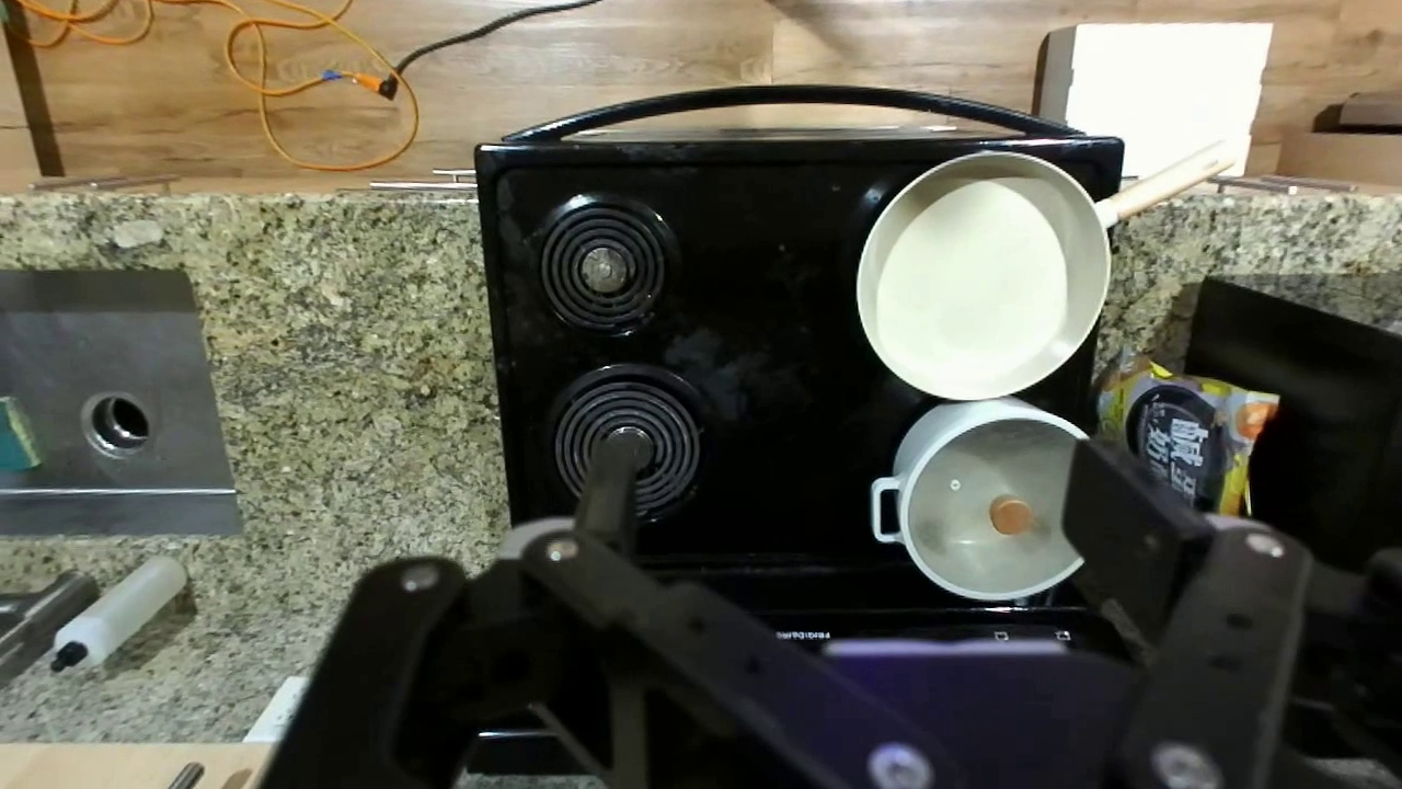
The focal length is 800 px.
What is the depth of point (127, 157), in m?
1.76
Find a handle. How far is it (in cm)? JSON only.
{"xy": [1185, 173], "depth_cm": 88.8}
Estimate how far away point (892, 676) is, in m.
0.09
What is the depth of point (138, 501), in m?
1.23
